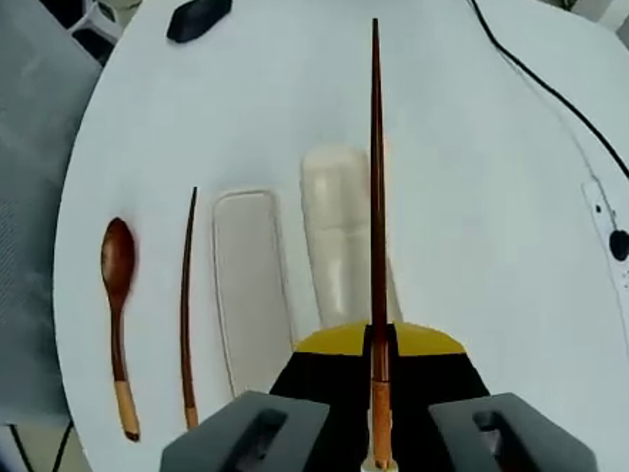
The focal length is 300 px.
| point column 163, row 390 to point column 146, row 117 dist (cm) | 25.9 |
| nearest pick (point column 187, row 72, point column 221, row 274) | point column 221, row 274 |
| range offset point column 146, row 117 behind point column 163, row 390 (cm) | 7.5 |
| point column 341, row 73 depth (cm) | 28.4 |
